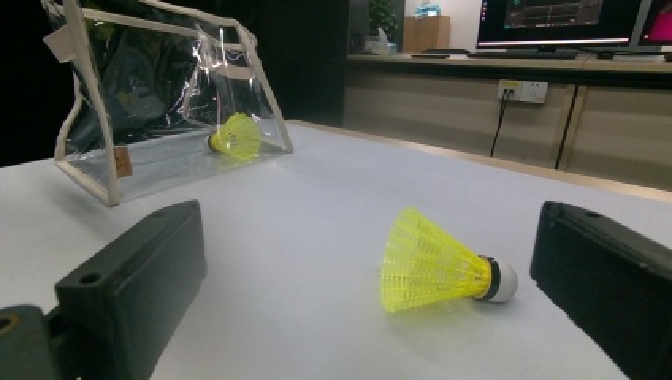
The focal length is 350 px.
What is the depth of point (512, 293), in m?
0.212
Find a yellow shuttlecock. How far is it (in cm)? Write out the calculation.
Pixel: (233, 140)
Edge pixels: (223, 125), (255, 158)
Span in pixels = √((255 − 223)² + (158 − 125)²) = 46 px
Actual span ≈ 6.1 cm
Distance from the camera = focal length × actual span ÷ span in pixels = 350 × 6.1 ÷ 46 = 46.4 cm
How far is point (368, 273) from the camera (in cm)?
24.9
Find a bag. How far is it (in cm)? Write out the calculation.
Pixel: (173, 121)
Edge pixels: (75, 103), (268, 87)
Span in pixels = √((268 − 75)² + (103 − 87)²) = 194 px
Actual span ≈ 22.7 cm
Distance from the camera = focal length × actual span ÷ span in pixels = 350 × 22.7 ÷ 194 = 41.0 cm
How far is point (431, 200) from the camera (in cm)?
36.1
